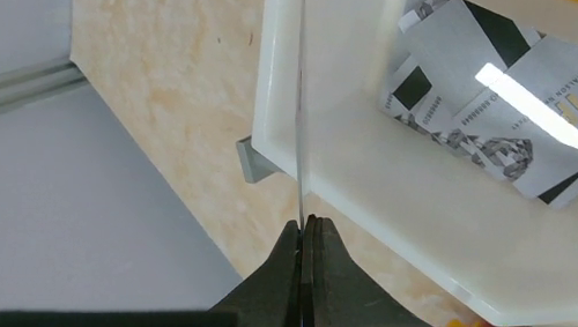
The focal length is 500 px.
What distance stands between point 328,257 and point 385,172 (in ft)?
0.425

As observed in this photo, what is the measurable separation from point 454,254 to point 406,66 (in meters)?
0.099

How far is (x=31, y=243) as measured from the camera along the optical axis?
1.686ft

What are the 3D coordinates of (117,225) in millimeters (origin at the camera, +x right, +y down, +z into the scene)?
(-186, 68, 553)

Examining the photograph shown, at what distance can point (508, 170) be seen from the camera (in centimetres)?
23.4

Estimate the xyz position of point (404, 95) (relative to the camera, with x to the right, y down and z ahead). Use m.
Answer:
(0.060, -0.035, 0.257)

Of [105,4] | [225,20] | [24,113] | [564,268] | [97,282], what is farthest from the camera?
[24,113]

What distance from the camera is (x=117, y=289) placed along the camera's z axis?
514 millimetres

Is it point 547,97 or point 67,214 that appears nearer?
point 547,97

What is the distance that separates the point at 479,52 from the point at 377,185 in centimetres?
7.4

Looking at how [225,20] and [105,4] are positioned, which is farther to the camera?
[105,4]

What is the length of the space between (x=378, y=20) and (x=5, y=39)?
0.467m

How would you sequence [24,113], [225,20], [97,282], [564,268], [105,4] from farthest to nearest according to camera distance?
[24,113] > [97,282] > [105,4] > [225,20] > [564,268]

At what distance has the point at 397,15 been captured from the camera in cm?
24.0

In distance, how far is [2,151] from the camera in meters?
0.561

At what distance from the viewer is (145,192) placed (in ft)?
1.911

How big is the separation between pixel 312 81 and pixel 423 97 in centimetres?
5.7

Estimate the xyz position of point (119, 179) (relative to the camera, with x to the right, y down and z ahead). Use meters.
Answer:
(-0.194, 0.019, 0.584)

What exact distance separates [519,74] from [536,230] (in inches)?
2.73

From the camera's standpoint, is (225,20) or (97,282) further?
(97,282)

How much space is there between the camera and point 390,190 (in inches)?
8.85

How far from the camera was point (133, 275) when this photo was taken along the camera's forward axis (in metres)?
0.527

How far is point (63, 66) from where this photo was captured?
2.039 ft
